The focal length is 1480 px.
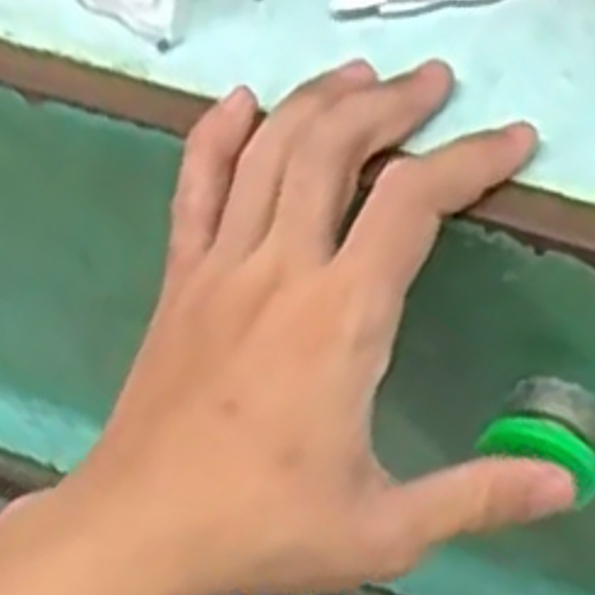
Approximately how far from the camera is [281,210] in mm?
415

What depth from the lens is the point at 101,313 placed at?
533 mm

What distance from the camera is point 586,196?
1.357ft

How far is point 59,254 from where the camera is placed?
521 mm

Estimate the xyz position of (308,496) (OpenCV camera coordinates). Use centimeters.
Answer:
(0.3, 5.3, 39.2)

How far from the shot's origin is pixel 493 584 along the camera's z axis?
1.793ft

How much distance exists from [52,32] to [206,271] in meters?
0.10

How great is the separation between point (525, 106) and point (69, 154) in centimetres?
14.4

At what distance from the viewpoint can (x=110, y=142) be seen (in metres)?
0.46

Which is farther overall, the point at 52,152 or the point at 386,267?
the point at 52,152

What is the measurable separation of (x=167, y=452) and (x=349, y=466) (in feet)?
0.16

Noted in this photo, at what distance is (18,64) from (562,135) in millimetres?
169

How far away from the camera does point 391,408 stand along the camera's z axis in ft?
1.52

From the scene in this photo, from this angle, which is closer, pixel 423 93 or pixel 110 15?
pixel 423 93

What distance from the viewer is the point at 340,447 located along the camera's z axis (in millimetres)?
395

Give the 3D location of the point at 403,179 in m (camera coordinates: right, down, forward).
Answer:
(0.029, -0.032, 0.403)

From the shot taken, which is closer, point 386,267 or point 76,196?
point 386,267

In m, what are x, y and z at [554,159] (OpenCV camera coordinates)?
(0.073, -0.039, 0.421)

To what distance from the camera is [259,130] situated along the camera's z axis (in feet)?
1.40

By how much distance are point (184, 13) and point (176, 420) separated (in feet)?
0.48

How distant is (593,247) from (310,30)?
0.389 feet
